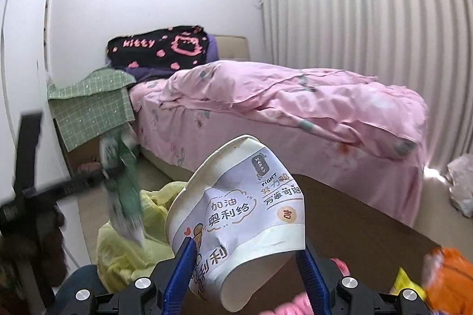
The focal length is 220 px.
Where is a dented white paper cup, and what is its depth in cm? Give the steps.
Pixel: (242, 221)
Edges: (196, 260), (289, 172)
Size in pixels = √((289 − 196)² + (260 − 172)²) = 128 px
Actual size ≈ 6.8 cm
Distance = focal length × actual size / size in pixels = 220 × 6.8 / 128 = 11.7 cm
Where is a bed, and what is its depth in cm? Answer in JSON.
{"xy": [279, 117], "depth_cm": 55.7}
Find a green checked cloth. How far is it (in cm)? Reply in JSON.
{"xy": [95, 106], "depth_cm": 117.8}
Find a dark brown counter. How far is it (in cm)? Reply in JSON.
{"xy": [368, 232], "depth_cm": 32.0}
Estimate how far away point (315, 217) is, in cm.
34.7
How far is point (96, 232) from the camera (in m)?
1.008
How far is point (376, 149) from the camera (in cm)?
39.4
